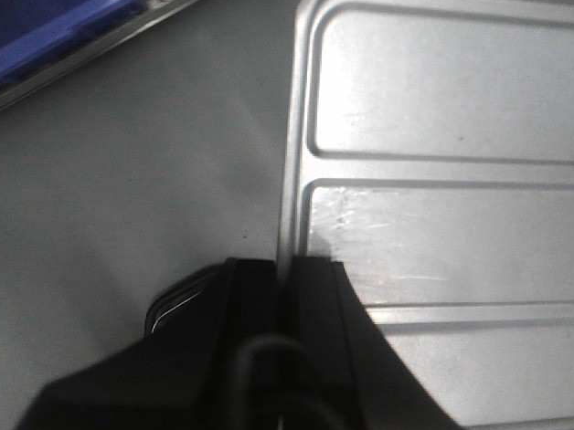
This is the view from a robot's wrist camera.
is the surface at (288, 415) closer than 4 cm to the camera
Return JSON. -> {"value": false}
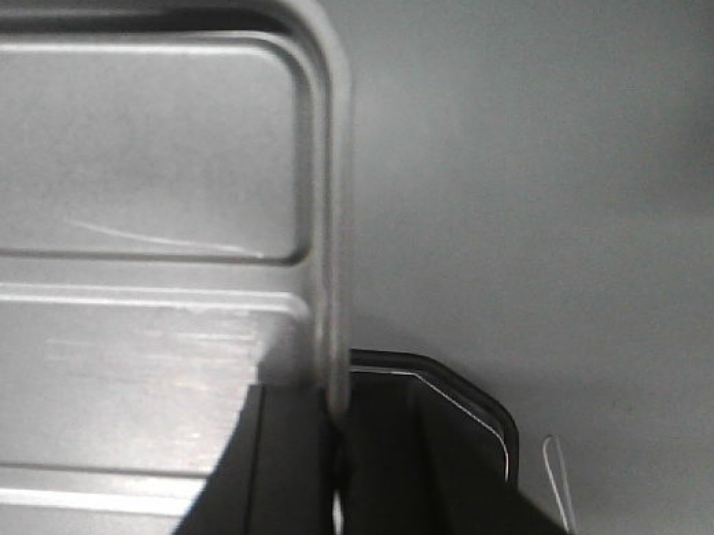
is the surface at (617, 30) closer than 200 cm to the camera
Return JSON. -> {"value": true}
